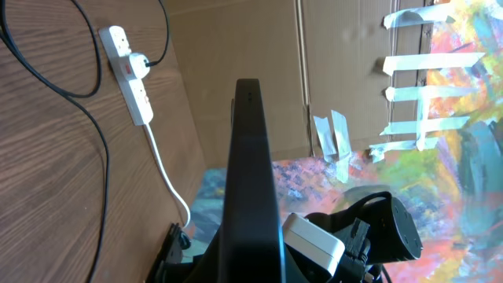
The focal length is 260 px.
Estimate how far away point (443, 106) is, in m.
0.936
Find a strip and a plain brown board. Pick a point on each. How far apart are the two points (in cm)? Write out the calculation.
Strip: pixel (438, 60), depth ≈ 86.9 cm
Plain brown board: pixel (236, 38), depth ≈ 86.7 cm
Difference across the image ≈ 69.8 cm
Depth difference = 86.9 − 86.7 = 0.2 cm
Straight-line distance = √(difference across the image² + depth difference²) = √(69.8² + 0.2²) = 69.8 cm
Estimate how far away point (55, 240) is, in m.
0.339
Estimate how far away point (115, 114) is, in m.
0.509
